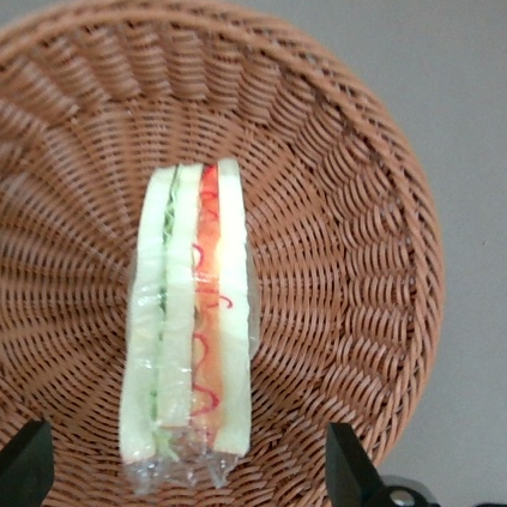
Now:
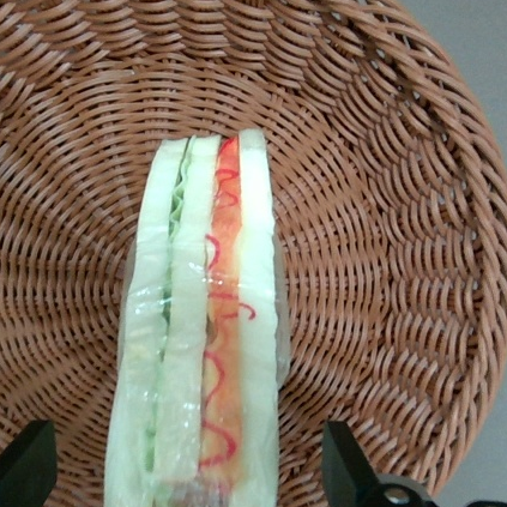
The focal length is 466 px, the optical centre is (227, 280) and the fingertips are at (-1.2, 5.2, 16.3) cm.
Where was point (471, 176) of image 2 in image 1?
[402, 194]
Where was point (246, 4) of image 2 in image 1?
[221, 61]
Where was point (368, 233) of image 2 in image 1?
[327, 240]
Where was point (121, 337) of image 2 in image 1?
[128, 323]
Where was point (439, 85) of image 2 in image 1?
[374, 124]
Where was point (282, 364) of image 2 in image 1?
[253, 341]
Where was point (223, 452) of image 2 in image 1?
[208, 405]
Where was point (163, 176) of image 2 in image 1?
[157, 198]
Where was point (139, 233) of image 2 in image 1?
[139, 243]
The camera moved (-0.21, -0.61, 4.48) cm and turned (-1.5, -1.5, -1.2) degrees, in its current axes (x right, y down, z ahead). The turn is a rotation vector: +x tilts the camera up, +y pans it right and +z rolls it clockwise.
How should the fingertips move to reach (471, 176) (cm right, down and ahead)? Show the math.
In image 1: (402, 194)
Lens distortion: small
With the camera's turn undone = (402, 194) rotated by (1.5, 1.5, 1.2) degrees = (419, 184)
Shift in x = 419 - 471 = -52 px
Pixels from centre = 419 - 227 = 192 px
Depth = (focal length · move right - pixels from centre · move ahead) / shift = (466 · (-0.21) - 192 · 4.48) / (-52) = (-97.86 - 860.16) / (-52) = -958.02 / (-52) = 18.4 cm
Right of the camera = (x - centre x) · depth / focal length = (471 - 227) · 18.4 / 466 = 9.6 cm
Down from the camera = (y - centre y) · depth / focal length = (176 - 280) · 18.4 / 466 = -4.1 cm
Offset = (right, down, depth) - fingertips = (9.6, -4.1, 18.4) - (-1.2, 5.2, 16.3) = (10.8, -9.3, 2.1) cm
Between the fingers? no
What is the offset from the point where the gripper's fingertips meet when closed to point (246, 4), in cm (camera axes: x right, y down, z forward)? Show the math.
In image 1: (221, 61)
Lens distortion: small
With the camera's turn undone = (221, 61) rotated by (1.5, 1.5, 1.2) degrees = (238, 46)
Shift in y = 46 - 4 = 42 px
Pixels from centre = 46 - 280 = -234 px
Depth = (focal length · move down - pixels from centre · move ahead) / shift = (466 · (-0.61) - (-234) · 4.48) / 42 = (-284.26 - (-1048.32)) / 42 = 764.06 / 42 = 18.2 cm
Right of the camera = (x - centre x) · depth / focal length = (246 - 227) · 18.2 / 466 = 0.7 cm
Down from the camera = (y - centre y) · depth / focal length = (4 - 280) · 18.2 / 466 = -10.8 cm
Offset = (right, down, depth) - fingertips = (0.7, -10.8, 18.2) - (-1.2, 5.2, 16.3) = (1.9, -16.0, 1.9) cm
Between the fingers? no
